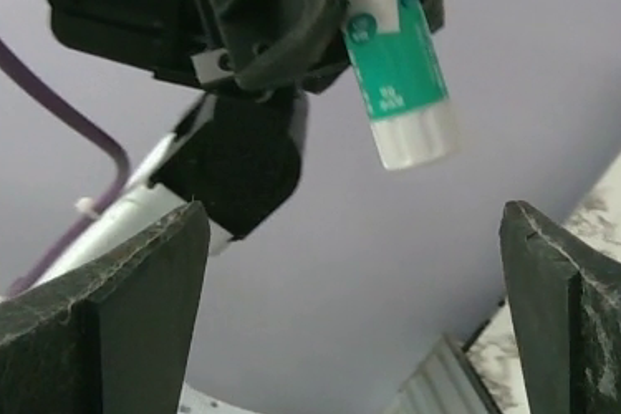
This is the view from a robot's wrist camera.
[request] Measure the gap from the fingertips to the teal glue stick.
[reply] roughly 4.4 cm
